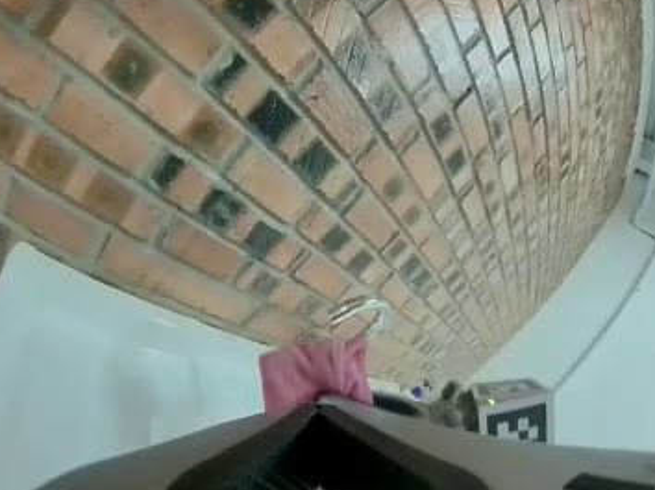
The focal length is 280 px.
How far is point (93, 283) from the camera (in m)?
0.29
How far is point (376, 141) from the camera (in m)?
0.36
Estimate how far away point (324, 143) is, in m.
0.34
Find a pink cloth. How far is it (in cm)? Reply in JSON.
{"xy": [308, 372], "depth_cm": 23.3}
